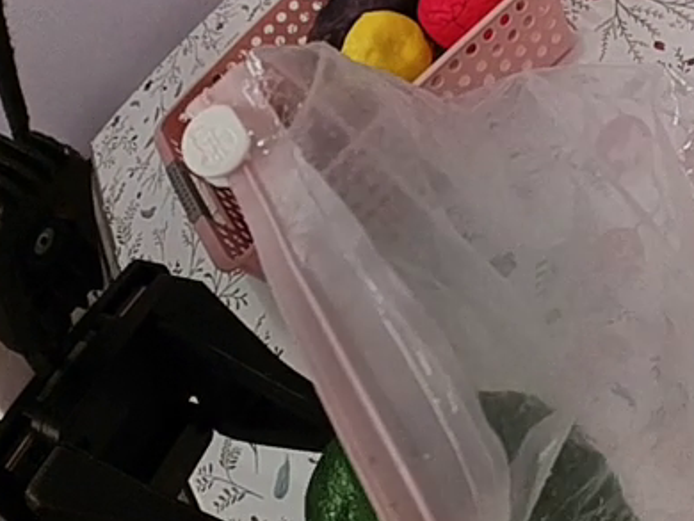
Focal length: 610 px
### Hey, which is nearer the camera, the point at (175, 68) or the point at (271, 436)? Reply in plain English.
The point at (271, 436) sits closer.

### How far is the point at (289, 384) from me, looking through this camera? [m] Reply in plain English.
Estimated at 0.178 metres.

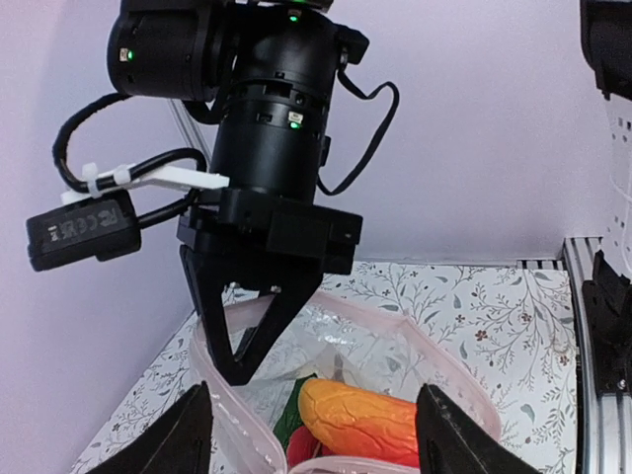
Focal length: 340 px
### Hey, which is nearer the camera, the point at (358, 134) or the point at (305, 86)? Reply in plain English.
The point at (305, 86) sits closer.

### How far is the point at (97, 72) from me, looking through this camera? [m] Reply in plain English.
Estimated at 0.498 metres.

